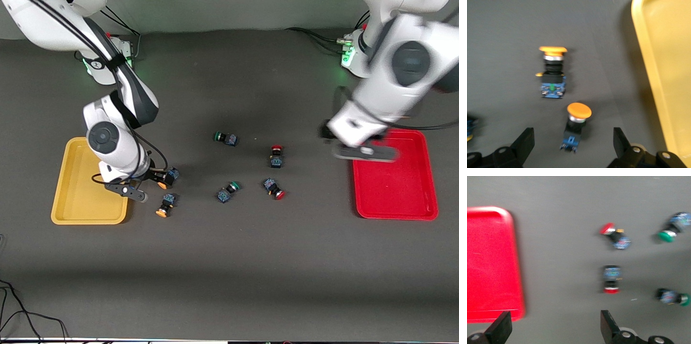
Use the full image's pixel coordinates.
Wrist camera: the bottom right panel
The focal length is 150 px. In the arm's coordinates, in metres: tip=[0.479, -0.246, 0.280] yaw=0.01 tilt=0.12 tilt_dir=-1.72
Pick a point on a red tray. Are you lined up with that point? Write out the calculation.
Red tray: pixel (479, 262)
Spot straight below the gripper: (564, 263)
Offset right in the picture: about -0.250 m
Offset up in the picture: about 0.011 m
Picture right, in the arm's axes = (cos(yaw), sin(yaw)) = (cos(0.01), sin(0.01)) = (1.000, 0.010)
Picture up, in the arm's axes = (-sin(yaw), cos(yaw)) = (-0.010, 1.000)
Move = offset right * picture right + offset up * picture up = -0.250 * (1.000, 0.010) + 0.011 * (-0.010, 1.000) = (-0.250, 0.008) m
New position = tip + move = (0.479, -0.246) + (-0.250, 0.008) = (0.229, -0.238) m
Distance to move = sqrt((-0.250)^2 + 0.008^2) = 0.250 m
Lined up (within 0.02 m)? 0.250 >= 0.02, so no
